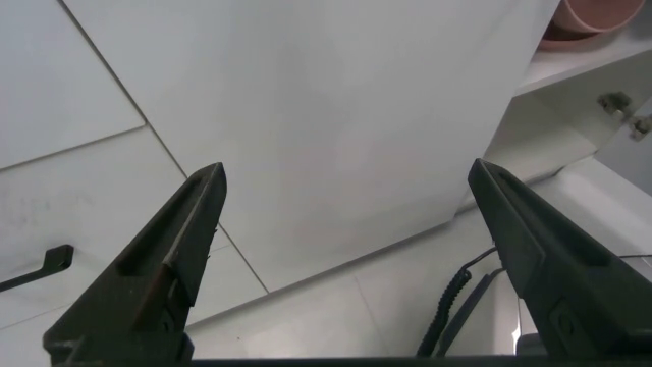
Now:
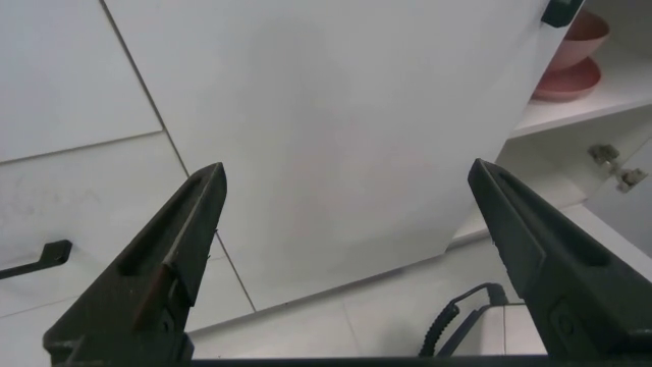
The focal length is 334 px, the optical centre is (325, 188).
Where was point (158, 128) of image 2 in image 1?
[140, 123]
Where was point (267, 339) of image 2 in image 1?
[283, 319]
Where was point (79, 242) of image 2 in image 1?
[81, 244]
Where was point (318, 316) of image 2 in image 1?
[331, 292]
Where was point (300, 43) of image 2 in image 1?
[279, 15]
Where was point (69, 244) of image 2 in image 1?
[71, 248]
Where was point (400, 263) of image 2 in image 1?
[409, 233]
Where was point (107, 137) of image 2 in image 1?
[88, 138]
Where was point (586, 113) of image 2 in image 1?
[595, 62]
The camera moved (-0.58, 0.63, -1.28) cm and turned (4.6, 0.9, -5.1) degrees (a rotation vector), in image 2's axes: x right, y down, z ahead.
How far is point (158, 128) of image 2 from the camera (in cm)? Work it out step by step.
Same point in image 1: (140, 123)
Lens distortion: small
Without the rotation = (140, 123) rotated by (-4.6, -0.9, 5.1) degrees = (141, 134)
Disparity in x = 141 - 158 = -17 px
Pixels from centre = 141 - 325 = -184 px
Depth = (focal length · move right - pixels from centre · move ahead) / disparity = (334 · (-0.58) - (-184) · (-1.28)) / (-17) = (-193.72 - 235.52) / (-17) = -429.24 / (-17) = 25.2 cm
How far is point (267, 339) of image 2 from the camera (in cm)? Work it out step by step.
Same point in image 1: (283, 319)
Lens distortion: small
Without the rotation = (283, 319) rotated by (-4.6, -0.9, 5.1) degrees = (263, 347)
Disparity in y = 347 - 339 = 8 px, too small to triangulate
Depth by eye ≈ 64.7 cm
